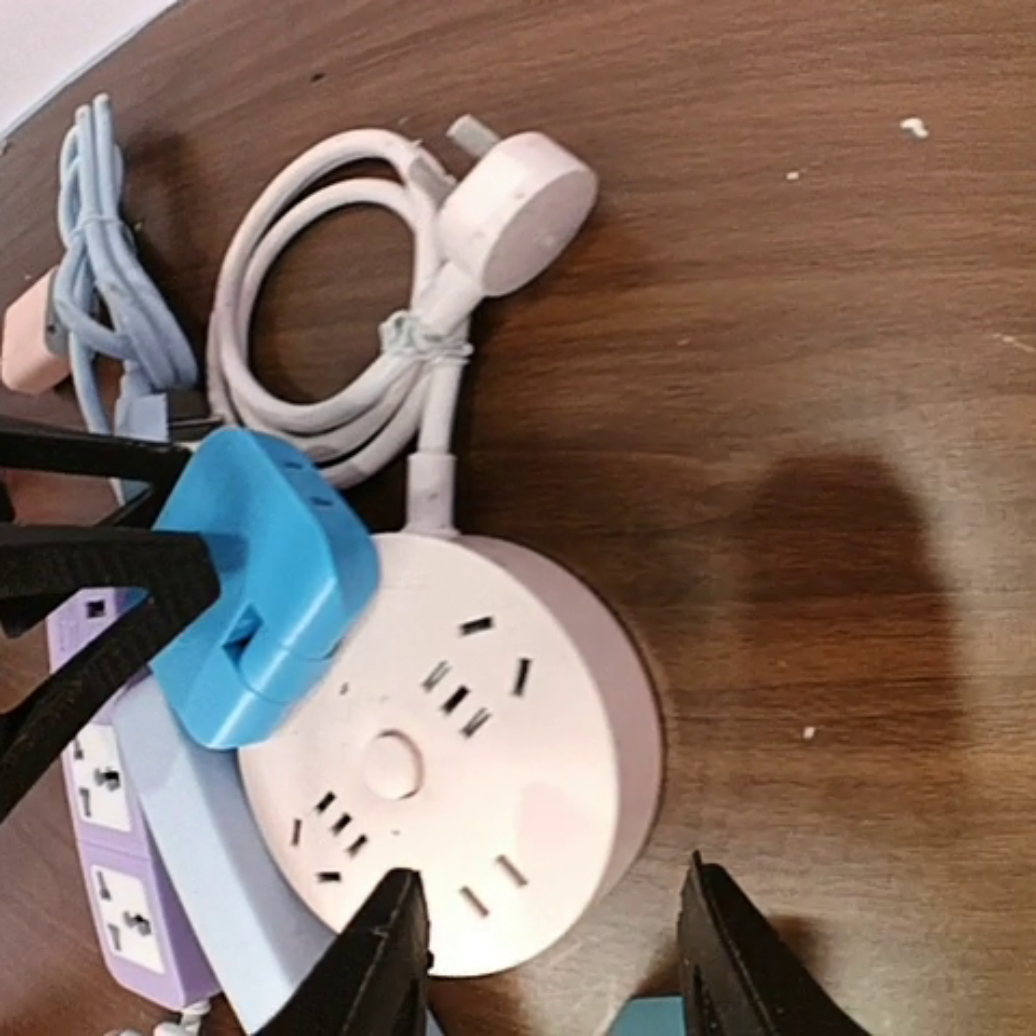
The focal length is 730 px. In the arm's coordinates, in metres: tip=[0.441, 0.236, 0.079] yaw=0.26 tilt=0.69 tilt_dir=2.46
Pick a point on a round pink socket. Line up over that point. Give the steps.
Round pink socket: pixel (467, 756)
Going straight down, the gripper lands at: (683, 795)
Error right in the image ≈ -0.036 m
Error up in the image ≈ 0.013 m
Image right, in the arm's axes = (cos(yaw), sin(yaw)) = (cos(0.26), sin(0.26)) = (0.966, 0.257)
Image up, in the arm's axes = (-sin(yaw), cos(yaw)) = (-0.257, 0.966)
Move = error right × image right + error up × image up = -0.036 × (0.966, 0.257) + 0.013 × (-0.257, 0.966) = (-0.038, 0.003) m
New position = tip + move = (0.441, 0.236) + (-0.038, 0.003) = (0.403, 0.239) m
Length of the move = √((-0.038)² + 0.003²) = 0.038 m
Lined up to begin with (within 0.02 m)? 0.038 ≥ 0.02, so no
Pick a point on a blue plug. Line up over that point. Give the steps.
Blue plug: pixel (262, 575)
Going straight down, the gripper lands at: (683, 795)
Error right in the image ≈ -0.074 m
Error up in the image ≈ 0.050 m
Image right, in the arm's axes = (cos(yaw), sin(yaw)) = (cos(0.26), sin(0.26)) = (0.966, 0.257)
Image up, in the arm's axes = (-sin(yaw), cos(yaw)) = (-0.257, 0.966)
Move = error right × image right + error up × image up = -0.074 × (0.966, 0.257) + 0.050 × (-0.257, 0.966) = (-0.084, 0.029) m
New position = tip + move = (0.441, 0.236) + (-0.084, 0.029) = (0.357, 0.265) m
Length of the move = √((-0.084)² + 0.029²) = 0.089 m
Lined up to begin with (within 0.02 m)? 0.089 ≥ 0.02, so no
